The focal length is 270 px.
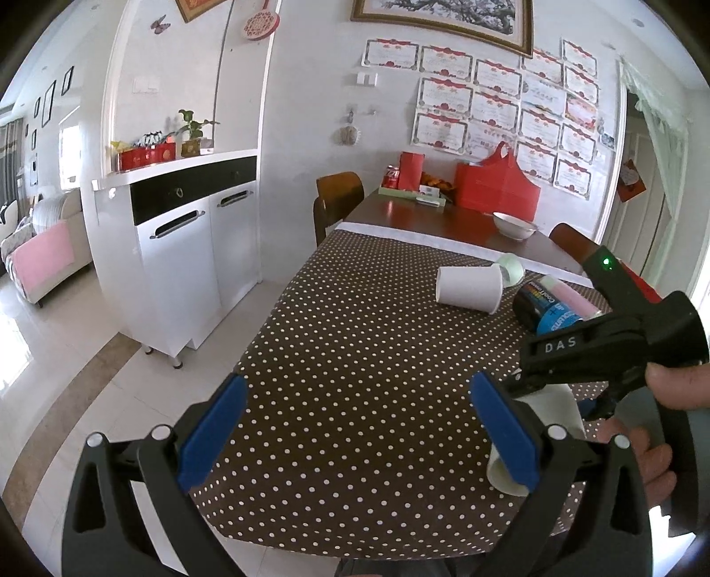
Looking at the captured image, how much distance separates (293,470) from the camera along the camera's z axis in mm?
170

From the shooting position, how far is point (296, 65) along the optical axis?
1097 millimetres

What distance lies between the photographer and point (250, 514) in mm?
135

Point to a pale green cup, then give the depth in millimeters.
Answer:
[513,269], 443 millimeters

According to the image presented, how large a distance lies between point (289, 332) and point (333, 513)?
0.199 meters

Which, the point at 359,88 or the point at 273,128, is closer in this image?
the point at 359,88

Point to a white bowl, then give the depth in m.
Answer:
(515, 225), 0.790 m

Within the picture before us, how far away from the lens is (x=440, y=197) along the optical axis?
3.931 ft

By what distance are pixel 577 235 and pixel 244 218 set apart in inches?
68.63

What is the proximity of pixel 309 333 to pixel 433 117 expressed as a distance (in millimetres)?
1341

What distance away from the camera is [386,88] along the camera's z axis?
1108 mm

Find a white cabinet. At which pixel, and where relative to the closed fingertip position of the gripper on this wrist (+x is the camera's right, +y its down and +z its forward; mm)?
(187, 249), offset (-726, -229, 861)

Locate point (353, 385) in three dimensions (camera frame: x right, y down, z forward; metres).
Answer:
(-0.003, 0.087, 0.251)

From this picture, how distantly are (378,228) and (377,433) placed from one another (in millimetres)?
541

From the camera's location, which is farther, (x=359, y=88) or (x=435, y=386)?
(x=359, y=88)

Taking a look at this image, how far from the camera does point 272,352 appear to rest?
27.0 cm

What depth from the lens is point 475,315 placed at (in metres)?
0.374

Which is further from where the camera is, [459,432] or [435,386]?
[435,386]

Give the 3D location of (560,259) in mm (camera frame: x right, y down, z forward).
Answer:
(686, -118, 730)

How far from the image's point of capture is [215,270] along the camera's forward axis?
4.112 ft
